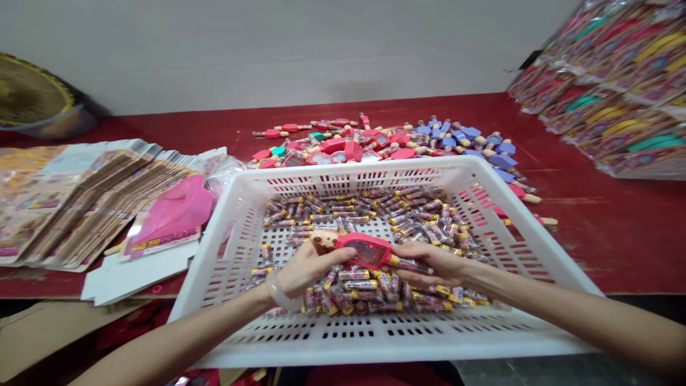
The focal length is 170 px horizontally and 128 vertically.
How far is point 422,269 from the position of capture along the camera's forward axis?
24.2 centimetres

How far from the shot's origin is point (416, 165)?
41.2 cm

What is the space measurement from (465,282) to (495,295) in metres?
0.037

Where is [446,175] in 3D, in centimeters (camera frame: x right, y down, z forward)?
(30.0, -6.6, 46.6)

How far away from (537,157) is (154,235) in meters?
1.333

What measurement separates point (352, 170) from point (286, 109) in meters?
0.818

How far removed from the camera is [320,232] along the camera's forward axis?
0.799ft

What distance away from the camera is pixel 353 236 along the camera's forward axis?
25.4 centimetres

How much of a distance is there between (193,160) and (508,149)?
122.8 cm

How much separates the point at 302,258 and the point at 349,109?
39.19 inches

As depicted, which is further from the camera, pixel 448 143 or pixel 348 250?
pixel 448 143

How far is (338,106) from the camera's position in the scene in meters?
0.942

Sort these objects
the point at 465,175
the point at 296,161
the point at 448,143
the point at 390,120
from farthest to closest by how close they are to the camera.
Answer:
the point at 390,120, the point at 448,143, the point at 296,161, the point at 465,175

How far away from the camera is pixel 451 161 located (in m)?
0.411

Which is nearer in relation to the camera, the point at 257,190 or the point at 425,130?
the point at 257,190

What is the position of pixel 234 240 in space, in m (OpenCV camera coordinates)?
(-0.228, 0.138, 0.373)

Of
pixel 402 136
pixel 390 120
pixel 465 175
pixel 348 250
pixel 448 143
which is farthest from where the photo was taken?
pixel 390 120

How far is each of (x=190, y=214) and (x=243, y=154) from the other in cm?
38.3

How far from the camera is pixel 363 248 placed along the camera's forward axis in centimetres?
24.9

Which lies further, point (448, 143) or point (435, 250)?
point (448, 143)

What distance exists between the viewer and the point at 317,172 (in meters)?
0.425

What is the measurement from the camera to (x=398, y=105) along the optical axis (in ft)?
2.957

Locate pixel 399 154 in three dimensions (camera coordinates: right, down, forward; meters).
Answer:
(0.189, -0.158, 0.520)
